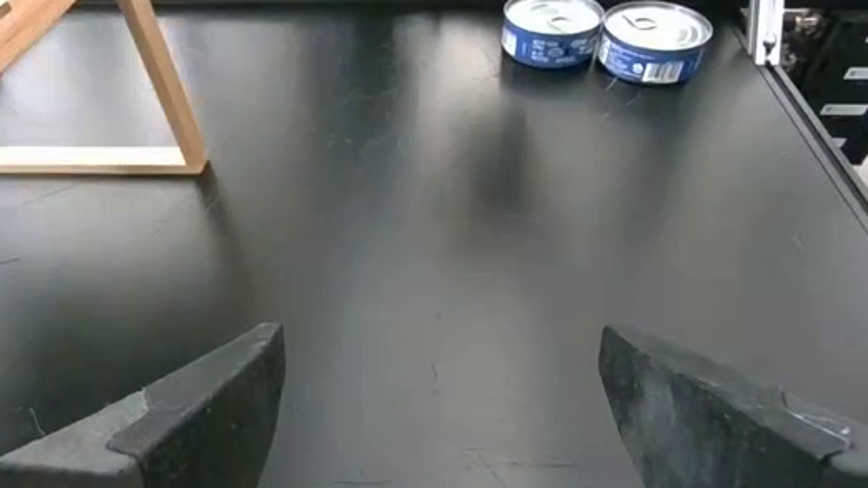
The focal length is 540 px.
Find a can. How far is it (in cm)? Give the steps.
Location: (552, 19)
Edge pixels: (503, 29), (598, 29)
Span in the image = 598 − 503 = 95 px
Real span ≈ 7.9 cm
Depth = focal length × real span ÷ span in the image = 540 × 7.9 ÷ 95 = 44.9 cm
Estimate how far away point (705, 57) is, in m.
0.474
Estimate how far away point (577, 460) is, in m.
0.250
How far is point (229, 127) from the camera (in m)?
0.435
